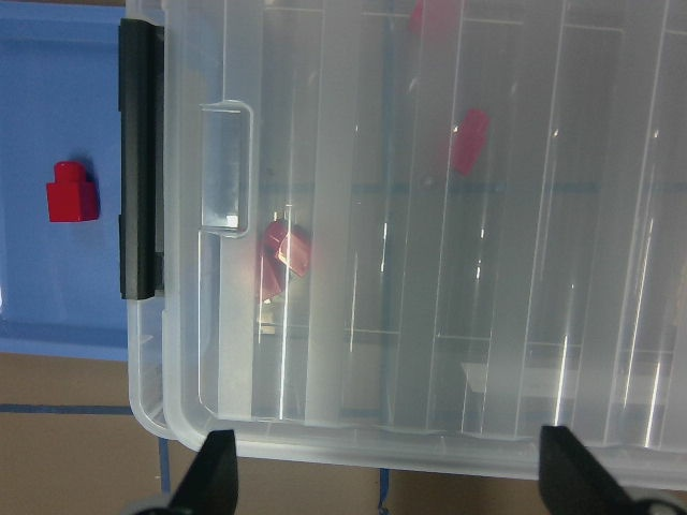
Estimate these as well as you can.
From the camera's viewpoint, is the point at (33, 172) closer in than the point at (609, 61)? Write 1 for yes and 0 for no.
0
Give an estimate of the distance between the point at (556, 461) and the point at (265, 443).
~234 mm
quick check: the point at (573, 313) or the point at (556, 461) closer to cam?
the point at (556, 461)
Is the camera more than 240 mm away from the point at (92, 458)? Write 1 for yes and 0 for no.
1
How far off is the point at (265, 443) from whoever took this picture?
~329 mm
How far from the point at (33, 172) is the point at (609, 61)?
~502 mm
